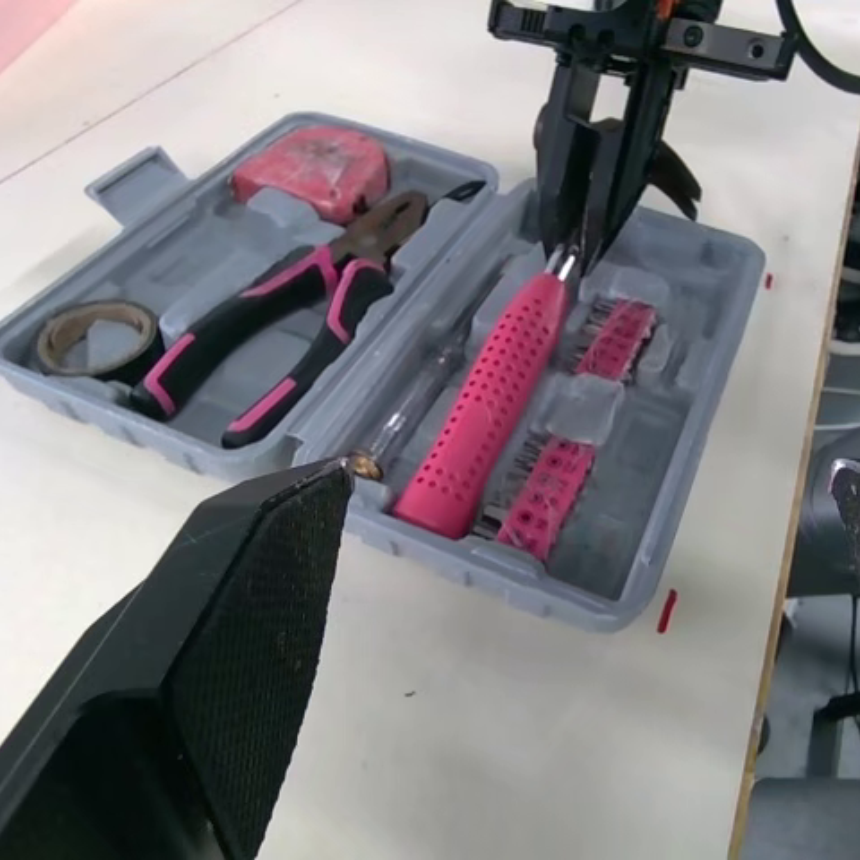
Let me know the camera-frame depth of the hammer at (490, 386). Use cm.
Approximately 24.4 cm.

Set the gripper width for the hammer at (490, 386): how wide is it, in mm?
Approximately 23 mm.

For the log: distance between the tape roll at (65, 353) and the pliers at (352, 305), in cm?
Approximately 10.4 cm.

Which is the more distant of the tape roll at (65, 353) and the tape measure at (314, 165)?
The tape measure.

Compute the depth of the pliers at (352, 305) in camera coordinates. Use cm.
Approximately 27.5 cm.

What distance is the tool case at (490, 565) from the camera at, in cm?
Approximately 20.5 cm.

